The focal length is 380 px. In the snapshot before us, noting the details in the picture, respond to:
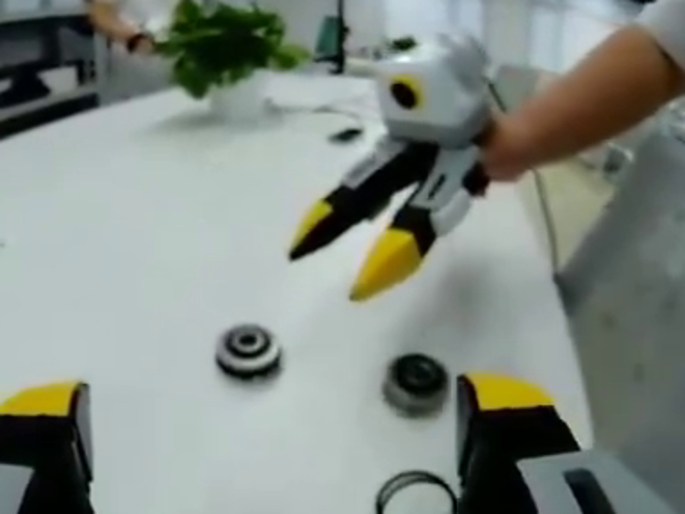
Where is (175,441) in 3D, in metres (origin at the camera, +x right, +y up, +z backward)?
(-0.088, -0.109, -0.184)

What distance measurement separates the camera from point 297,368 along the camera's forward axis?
9.70 inches

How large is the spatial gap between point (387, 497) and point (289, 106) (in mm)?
1004

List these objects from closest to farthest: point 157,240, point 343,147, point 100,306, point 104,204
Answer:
1. point 100,306
2. point 157,240
3. point 104,204
4. point 343,147

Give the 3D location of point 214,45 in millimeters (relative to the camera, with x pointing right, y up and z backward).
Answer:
(-258, 448, -680)

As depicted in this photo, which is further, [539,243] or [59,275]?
[539,243]

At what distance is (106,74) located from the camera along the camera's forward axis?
191.1 centimetres

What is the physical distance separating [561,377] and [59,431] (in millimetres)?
304

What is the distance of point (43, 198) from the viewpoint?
41.4 cm

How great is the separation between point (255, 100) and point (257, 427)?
2.576 ft

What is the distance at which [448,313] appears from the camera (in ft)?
1.017

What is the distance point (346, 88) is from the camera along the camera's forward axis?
4.502ft

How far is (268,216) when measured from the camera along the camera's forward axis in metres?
0.427

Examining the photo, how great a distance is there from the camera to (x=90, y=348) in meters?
0.225

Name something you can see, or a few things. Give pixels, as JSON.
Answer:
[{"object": "rings", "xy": [416, 509]}]

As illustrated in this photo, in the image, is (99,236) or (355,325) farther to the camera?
(99,236)

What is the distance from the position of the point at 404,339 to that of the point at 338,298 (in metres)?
0.067

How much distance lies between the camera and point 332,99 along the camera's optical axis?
115.0cm
